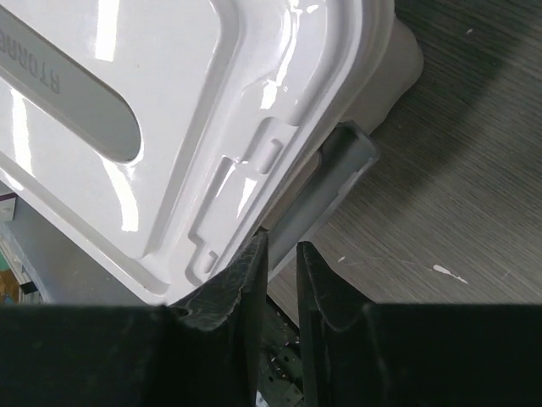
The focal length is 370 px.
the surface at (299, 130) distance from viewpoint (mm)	135
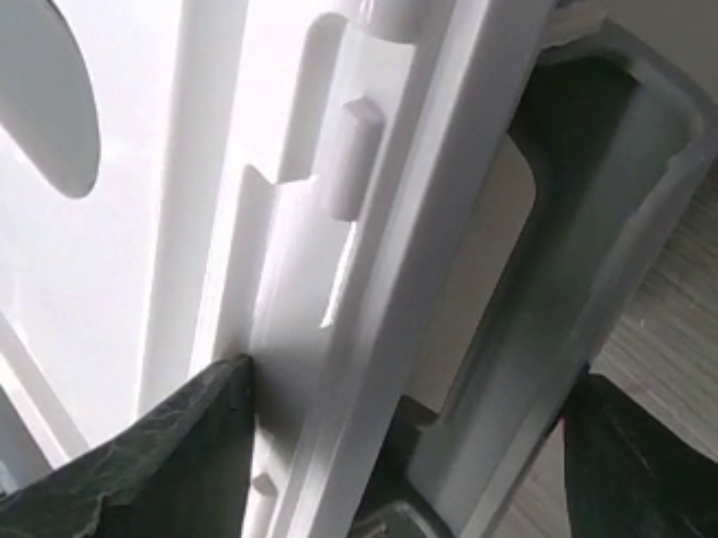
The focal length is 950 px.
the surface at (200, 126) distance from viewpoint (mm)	138
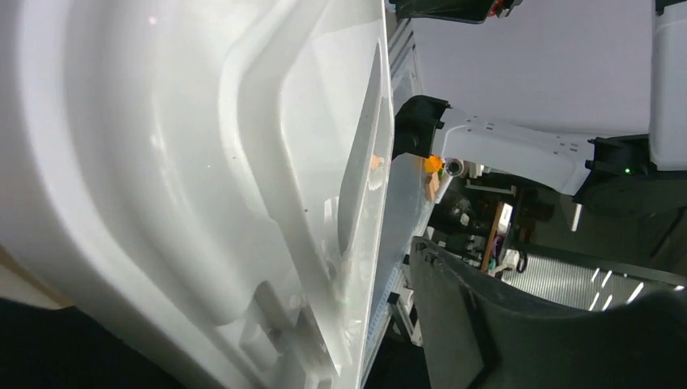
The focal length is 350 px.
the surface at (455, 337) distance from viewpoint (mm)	87
